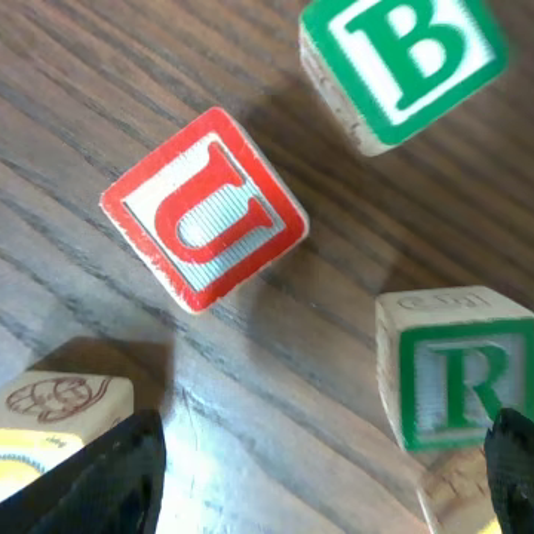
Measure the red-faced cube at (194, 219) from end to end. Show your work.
Real size ≈ 3.0 cm
Edges: (143, 258), (269, 164)
Size in the image = √((269 − 143)² + (258 − 164)²) = 157 px
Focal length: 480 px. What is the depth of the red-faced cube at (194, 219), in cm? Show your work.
Distance = focal length × real size ÷ size in the image = 480 × 3.0 ÷ 157 = 9.2 cm
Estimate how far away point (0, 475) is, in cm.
9.9
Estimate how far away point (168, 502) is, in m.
0.134
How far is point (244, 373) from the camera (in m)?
0.129
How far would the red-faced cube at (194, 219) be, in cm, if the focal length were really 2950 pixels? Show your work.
Distance = focal length × real size ÷ size in the image = 2950 × 3.0 ÷ 157 = 56.4 cm
